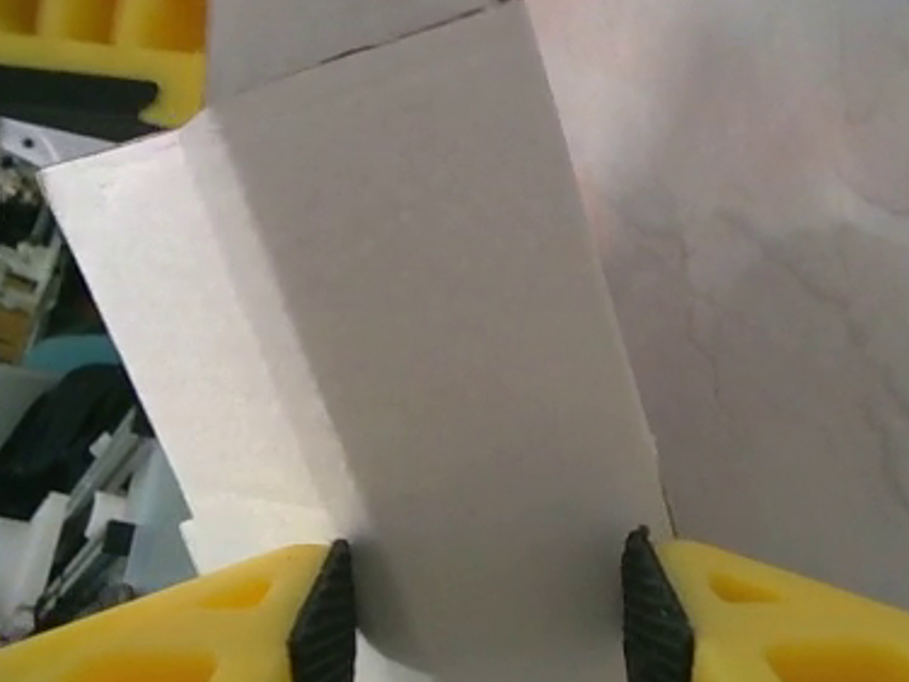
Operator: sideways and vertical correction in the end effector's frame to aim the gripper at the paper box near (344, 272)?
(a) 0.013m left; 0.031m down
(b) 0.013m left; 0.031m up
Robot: (b) 0.013m left; 0.031m up
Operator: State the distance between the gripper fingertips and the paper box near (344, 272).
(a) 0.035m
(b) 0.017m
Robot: (a) 0.035m
